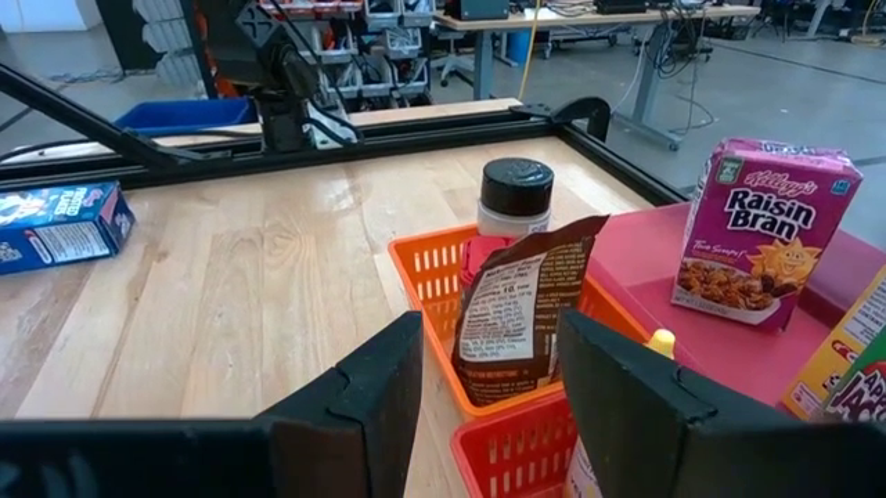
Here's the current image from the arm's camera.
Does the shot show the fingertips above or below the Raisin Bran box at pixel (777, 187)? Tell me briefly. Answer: The fingertips appear below the Raisin Bran box at pixel (777, 187) in the shot.
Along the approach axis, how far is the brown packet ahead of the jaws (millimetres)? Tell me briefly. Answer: 105 mm.
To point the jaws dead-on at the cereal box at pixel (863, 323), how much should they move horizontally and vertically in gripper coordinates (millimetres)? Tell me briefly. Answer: You'd move 192 mm right and 53 mm down.
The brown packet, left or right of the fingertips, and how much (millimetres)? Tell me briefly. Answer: Close to 31 mm right.
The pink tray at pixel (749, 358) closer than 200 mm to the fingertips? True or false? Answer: false
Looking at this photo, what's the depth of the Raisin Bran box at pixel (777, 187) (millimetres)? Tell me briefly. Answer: The depth is 267 mm.
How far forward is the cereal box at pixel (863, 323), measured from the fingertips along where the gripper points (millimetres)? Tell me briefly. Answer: Approx. 93 mm.
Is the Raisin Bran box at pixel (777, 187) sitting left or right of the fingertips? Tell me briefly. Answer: Right, I think.
